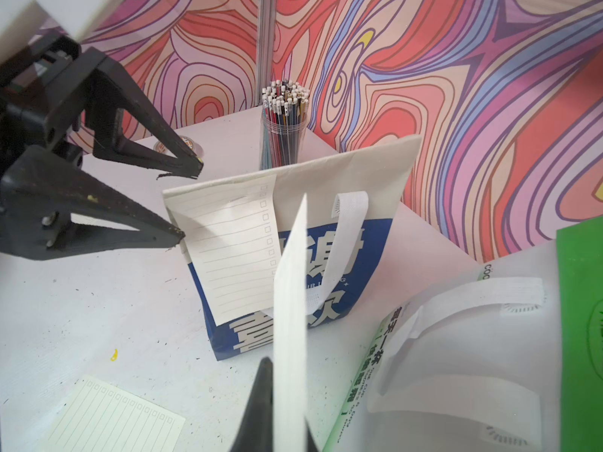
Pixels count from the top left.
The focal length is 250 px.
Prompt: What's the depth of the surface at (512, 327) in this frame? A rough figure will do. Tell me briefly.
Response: Relative to the camera, the surface at (512, 327) sits at a depth of 7 in.

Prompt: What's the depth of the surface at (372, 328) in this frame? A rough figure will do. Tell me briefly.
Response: Relative to the camera, the surface at (372, 328) sits at a depth of 16 in.

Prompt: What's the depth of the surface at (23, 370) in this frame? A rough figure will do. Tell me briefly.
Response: Relative to the camera, the surface at (23, 370) sits at a depth of 11 in.

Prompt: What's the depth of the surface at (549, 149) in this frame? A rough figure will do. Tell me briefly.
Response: Relative to the camera, the surface at (549, 149) sits at a depth of 16 in.

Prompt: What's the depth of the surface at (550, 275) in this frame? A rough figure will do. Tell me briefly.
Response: Relative to the camera, the surface at (550, 275) sits at a depth of 7 in.

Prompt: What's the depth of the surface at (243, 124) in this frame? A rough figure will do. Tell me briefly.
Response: Relative to the camera, the surface at (243, 124) sits at a depth of 27 in.

